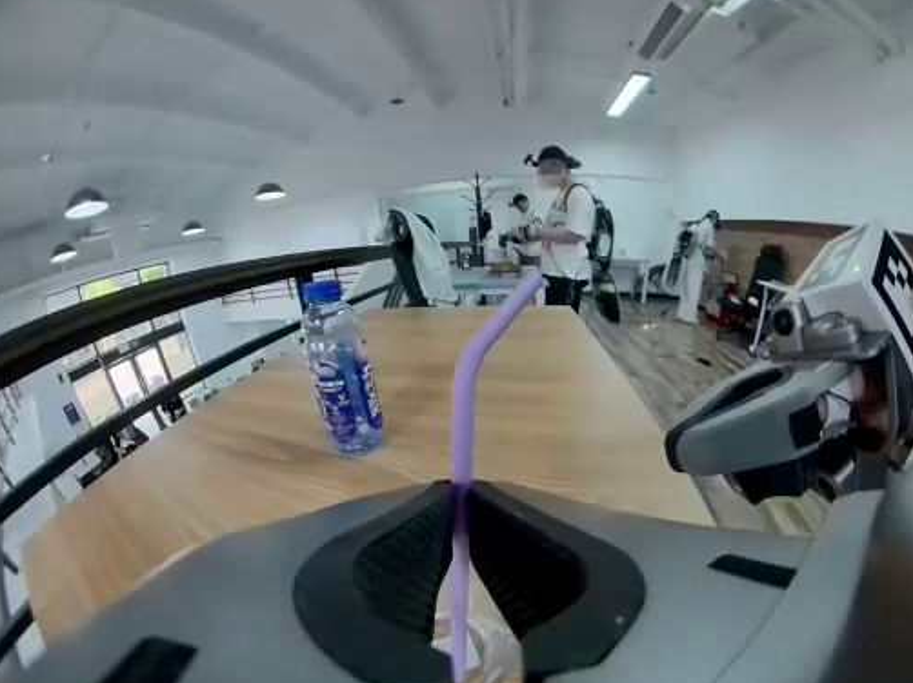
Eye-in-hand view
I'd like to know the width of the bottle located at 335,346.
Approximately 66 mm.
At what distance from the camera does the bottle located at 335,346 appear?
Approximately 279 mm.
